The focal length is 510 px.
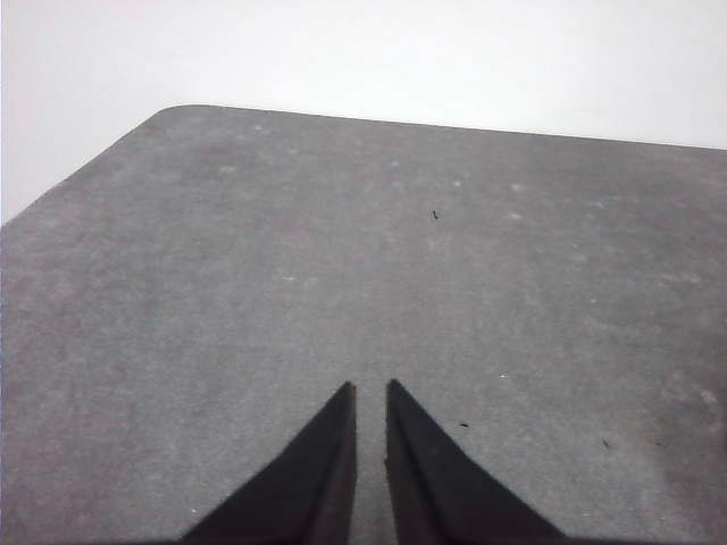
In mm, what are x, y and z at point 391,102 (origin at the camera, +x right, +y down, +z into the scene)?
(26, -227, 687)

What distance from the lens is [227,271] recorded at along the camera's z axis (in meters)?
0.370

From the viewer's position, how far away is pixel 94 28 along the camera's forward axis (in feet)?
2.116

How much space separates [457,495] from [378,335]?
25.0 cm

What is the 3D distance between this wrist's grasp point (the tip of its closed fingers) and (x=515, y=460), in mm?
160

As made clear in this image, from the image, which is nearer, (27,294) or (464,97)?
(27,294)

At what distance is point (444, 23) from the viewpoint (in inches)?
24.92

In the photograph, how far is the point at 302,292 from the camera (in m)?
0.357

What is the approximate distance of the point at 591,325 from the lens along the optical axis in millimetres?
351

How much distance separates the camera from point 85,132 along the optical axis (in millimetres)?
717

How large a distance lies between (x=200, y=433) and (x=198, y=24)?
1.846 ft

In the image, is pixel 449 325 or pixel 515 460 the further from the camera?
pixel 449 325

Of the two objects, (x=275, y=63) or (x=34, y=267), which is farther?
(x=275, y=63)

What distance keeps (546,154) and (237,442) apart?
1.741 ft

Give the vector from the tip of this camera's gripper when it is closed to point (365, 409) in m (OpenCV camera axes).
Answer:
(-0.005, 0.042, 0.150)

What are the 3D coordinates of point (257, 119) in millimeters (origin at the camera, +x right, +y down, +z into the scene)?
(-148, -198, 665)

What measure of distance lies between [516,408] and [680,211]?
0.362m

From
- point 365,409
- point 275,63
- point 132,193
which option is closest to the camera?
point 365,409

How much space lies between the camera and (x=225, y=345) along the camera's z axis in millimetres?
306

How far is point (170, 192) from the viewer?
0.471m

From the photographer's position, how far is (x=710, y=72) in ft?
2.154

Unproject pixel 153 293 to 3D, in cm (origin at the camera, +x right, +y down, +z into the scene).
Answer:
(-14.4, 1.3, 34.3)

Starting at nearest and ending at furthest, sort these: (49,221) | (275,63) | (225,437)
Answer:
1. (225,437)
2. (49,221)
3. (275,63)

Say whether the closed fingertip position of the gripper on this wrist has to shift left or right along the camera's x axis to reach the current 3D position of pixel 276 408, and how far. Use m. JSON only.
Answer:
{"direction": "left", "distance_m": 0.051}

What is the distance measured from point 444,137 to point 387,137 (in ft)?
0.248

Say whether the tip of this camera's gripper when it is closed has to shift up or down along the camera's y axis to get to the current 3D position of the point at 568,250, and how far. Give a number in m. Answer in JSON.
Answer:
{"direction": "up", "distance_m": 0.049}

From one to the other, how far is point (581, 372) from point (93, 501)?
0.262m
